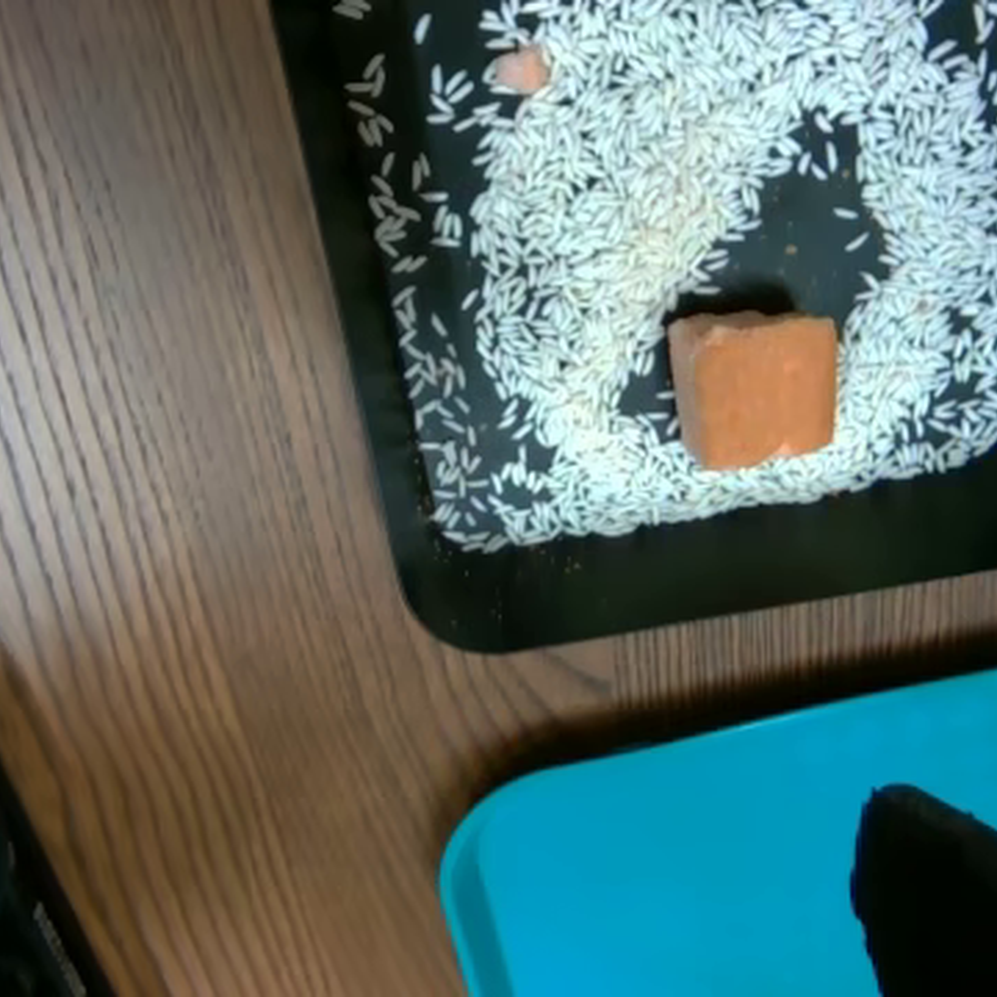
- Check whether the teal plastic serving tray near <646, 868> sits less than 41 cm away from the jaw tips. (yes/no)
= yes
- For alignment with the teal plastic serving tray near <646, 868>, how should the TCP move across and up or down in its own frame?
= 7.7 cm right and 18.8 cm down
